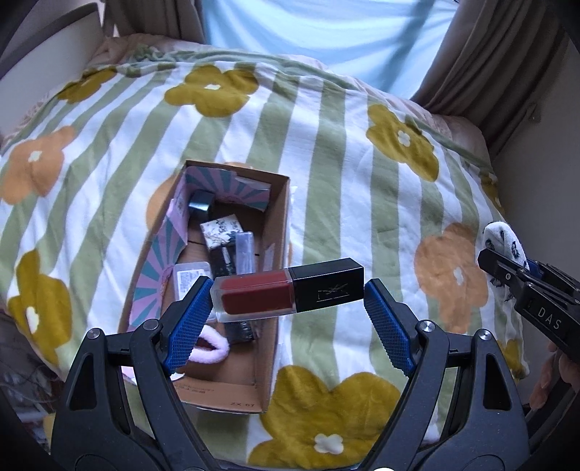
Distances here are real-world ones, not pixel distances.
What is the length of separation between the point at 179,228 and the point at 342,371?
328 millimetres

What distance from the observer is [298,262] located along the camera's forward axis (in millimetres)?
375

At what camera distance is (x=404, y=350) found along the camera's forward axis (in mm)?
65

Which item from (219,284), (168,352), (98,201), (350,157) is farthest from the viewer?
(350,157)

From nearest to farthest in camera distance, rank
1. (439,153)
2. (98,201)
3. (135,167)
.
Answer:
(98,201)
(135,167)
(439,153)

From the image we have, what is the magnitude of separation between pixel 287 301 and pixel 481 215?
2.108 ft

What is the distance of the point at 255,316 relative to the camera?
0.362 ft

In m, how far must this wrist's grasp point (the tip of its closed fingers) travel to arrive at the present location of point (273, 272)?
0.02

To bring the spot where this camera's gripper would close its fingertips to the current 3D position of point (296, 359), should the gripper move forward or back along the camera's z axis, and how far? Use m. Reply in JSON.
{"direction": "forward", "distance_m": 0.156}

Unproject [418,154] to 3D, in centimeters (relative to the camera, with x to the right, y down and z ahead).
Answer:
(36.9, -19.4, 54.5)

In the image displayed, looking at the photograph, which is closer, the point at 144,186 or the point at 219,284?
the point at 219,284

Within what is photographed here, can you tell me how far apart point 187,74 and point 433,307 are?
0.92m

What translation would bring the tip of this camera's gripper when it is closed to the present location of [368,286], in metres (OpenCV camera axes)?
(0.042, 0.000, -0.021)

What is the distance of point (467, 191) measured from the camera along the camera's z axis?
494 mm

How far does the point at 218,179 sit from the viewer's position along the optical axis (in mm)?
339

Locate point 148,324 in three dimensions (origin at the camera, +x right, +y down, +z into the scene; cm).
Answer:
(-5.7, 4.1, 6.9)

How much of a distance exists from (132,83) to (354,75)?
95.8 centimetres

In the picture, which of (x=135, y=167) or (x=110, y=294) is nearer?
(x=110, y=294)

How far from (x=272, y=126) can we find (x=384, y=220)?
32.7 centimetres

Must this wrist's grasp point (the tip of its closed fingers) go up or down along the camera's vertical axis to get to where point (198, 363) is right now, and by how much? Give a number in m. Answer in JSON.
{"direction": "down", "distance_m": 0.164}

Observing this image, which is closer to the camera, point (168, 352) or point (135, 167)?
point (168, 352)

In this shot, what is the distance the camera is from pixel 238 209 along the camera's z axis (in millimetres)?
389

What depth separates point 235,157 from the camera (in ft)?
1.45

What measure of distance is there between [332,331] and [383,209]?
0.914 feet

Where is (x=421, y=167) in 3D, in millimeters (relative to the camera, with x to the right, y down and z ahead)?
(367, -150, 534)

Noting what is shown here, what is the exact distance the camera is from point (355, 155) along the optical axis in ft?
1.59

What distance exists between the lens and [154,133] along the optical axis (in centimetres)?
41.1
